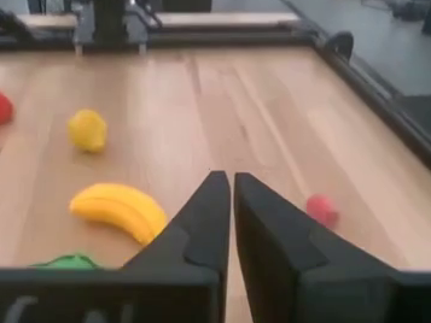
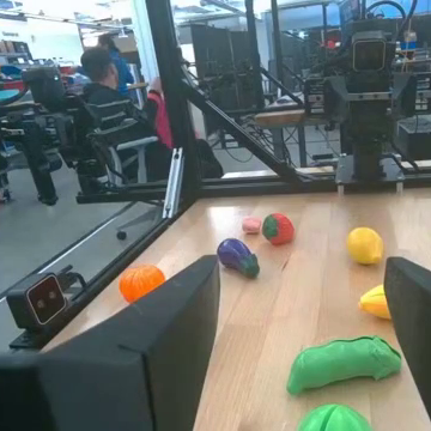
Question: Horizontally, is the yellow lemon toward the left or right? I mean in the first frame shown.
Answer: Left

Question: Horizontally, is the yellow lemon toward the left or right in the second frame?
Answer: Right

